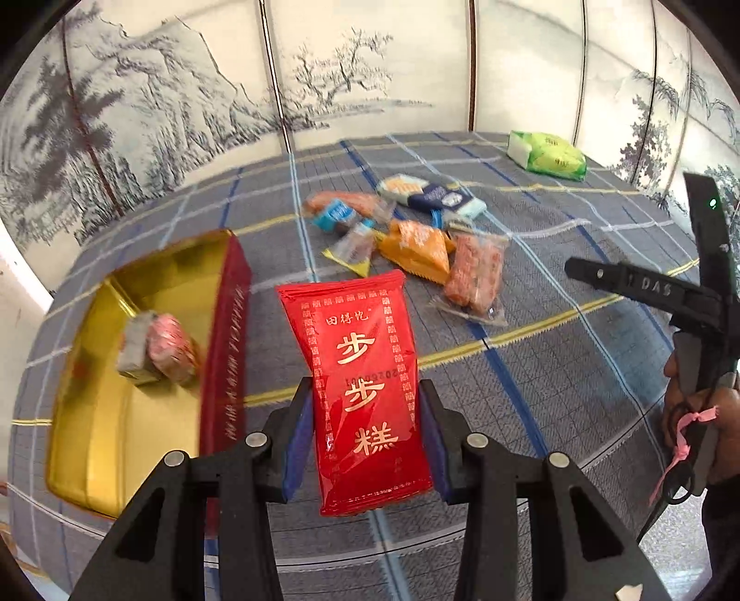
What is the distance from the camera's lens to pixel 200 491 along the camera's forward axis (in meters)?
0.06

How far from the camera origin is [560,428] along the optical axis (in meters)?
0.14

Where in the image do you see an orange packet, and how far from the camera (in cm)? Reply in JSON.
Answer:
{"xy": [416, 250], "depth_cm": 22.0}

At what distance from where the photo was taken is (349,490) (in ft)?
0.32

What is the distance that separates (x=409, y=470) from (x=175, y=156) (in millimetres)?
776

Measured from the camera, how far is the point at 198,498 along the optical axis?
0.191 feet

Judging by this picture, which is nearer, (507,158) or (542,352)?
(542,352)

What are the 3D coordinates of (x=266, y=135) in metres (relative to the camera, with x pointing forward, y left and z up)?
(0.560, 0.246, 0.435)

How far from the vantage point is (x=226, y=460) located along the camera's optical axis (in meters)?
0.07

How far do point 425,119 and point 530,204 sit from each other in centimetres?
47.7

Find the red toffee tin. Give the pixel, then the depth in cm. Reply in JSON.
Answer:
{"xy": [227, 352], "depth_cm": 16.6}

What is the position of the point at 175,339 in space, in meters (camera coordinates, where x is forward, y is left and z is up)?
(0.175, 0.142, -0.018)

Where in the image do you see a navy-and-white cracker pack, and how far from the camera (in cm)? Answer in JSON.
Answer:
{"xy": [435, 197], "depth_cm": 29.6}

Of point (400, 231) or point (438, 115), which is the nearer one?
point (400, 231)

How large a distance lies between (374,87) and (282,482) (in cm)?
75.5

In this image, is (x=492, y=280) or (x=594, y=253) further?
(x=594, y=253)

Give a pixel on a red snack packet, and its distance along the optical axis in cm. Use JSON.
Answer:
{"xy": [359, 370], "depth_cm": 11.0}

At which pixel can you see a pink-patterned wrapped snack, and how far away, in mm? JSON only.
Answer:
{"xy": [169, 349], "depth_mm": 167}

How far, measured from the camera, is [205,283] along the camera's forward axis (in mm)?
255

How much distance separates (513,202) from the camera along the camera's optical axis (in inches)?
12.39

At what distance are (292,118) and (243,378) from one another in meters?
0.64

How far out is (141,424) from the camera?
16.2 centimetres
